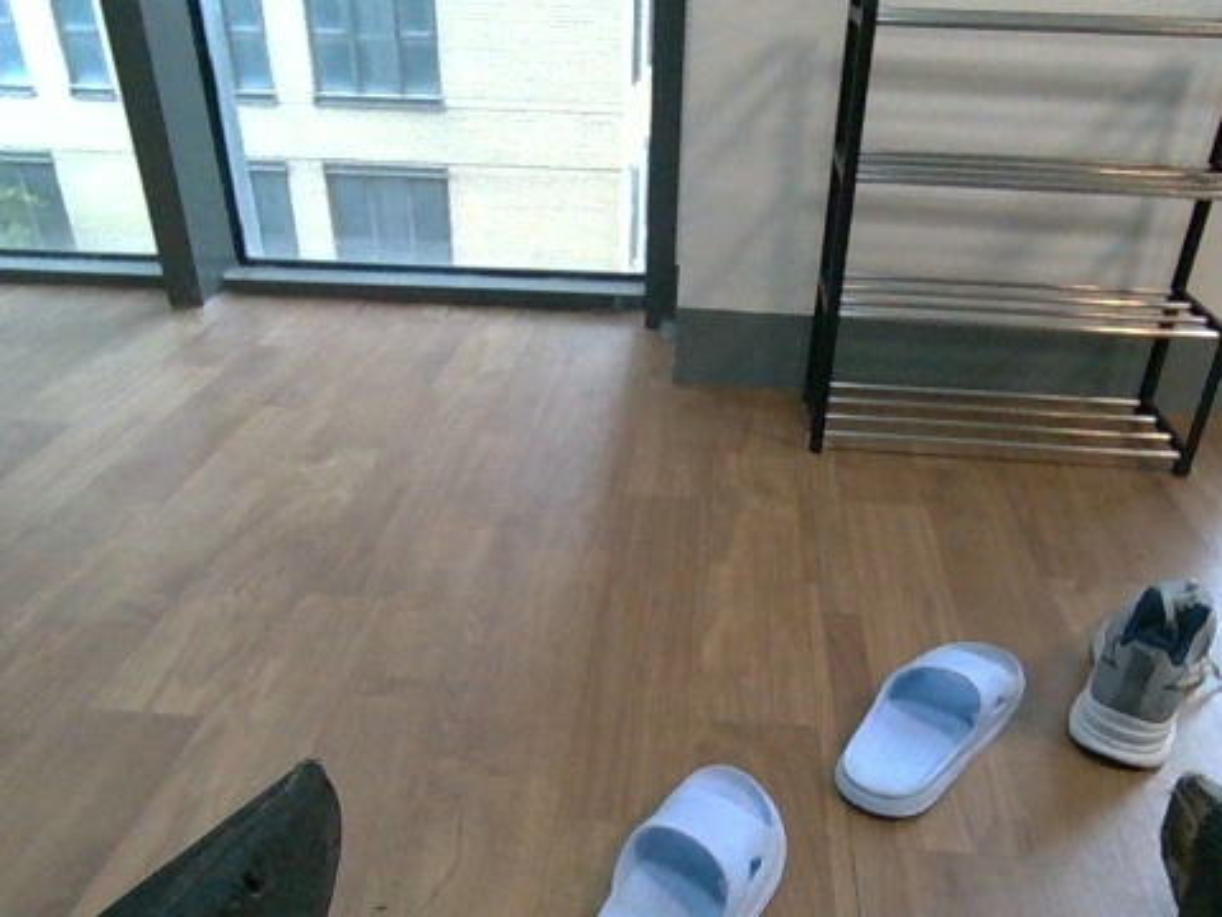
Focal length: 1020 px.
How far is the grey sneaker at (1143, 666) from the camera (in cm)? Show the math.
Actual size ≈ 8.4 cm
Endpoints: (1093, 639), (1188, 690)
Size in the image = sqrt((1188 - 1093)^2 + (690 - 639)^2) = 108 px
Distance from the camera = focal length * actual size / size in the image = 1020 * 8.4 / 108 = 79.3 cm
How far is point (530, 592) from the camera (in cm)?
104.2
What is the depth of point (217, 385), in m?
1.514
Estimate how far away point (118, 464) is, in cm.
128.7
